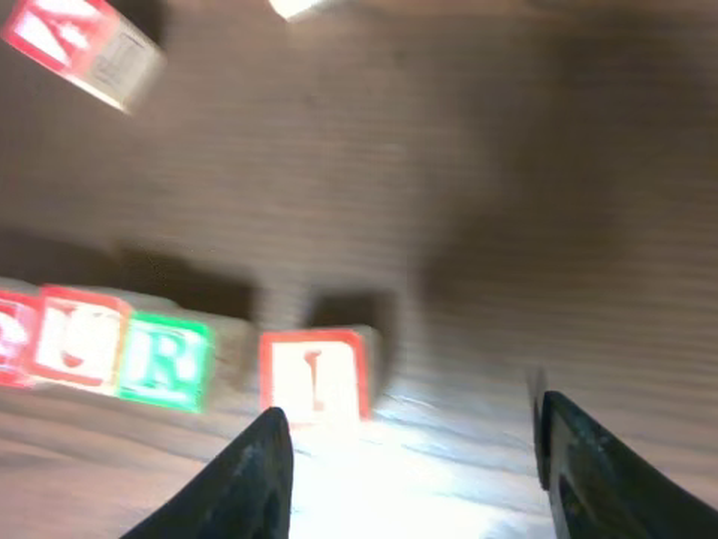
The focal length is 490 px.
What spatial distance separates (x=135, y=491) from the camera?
18.8 centimetres

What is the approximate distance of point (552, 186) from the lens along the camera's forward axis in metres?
0.166

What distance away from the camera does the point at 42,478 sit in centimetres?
19.6

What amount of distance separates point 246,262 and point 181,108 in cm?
6.7

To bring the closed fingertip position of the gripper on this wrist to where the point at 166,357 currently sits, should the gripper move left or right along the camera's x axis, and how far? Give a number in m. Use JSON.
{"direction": "left", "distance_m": 0.068}

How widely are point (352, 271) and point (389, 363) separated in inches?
1.39

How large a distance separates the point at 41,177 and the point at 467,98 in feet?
0.565

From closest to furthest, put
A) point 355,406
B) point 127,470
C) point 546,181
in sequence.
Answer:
1. point 355,406
2. point 546,181
3. point 127,470

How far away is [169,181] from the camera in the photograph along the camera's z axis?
0.195m

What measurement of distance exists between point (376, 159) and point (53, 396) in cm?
15.4

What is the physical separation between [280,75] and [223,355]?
4.20 inches

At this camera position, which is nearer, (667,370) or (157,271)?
(667,370)

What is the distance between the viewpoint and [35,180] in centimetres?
20.7

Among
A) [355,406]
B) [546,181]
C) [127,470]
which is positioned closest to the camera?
[355,406]

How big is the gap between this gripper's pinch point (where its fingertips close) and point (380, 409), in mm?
79

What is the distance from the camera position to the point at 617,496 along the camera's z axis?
5.9 centimetres

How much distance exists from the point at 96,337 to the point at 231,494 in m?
0.117

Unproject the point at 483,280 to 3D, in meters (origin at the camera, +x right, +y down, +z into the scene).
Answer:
(0.044, 0.004, 0.168)

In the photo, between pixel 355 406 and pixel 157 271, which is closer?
pixel 355 406

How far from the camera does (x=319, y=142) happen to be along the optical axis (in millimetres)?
184

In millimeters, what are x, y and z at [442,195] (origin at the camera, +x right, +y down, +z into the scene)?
(30, -27, 173)

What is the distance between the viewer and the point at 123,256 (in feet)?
0.644

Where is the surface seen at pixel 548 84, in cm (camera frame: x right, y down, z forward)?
(6.8, -6.7, 16.9)

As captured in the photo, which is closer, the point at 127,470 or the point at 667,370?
the point at 667,370

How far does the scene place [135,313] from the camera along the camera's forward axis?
0.527 feet

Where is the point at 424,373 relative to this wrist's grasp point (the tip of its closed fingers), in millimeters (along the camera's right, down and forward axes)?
(15, 2, 75)

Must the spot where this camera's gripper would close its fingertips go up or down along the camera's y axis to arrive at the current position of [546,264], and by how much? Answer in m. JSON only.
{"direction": "up", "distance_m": 0.036}
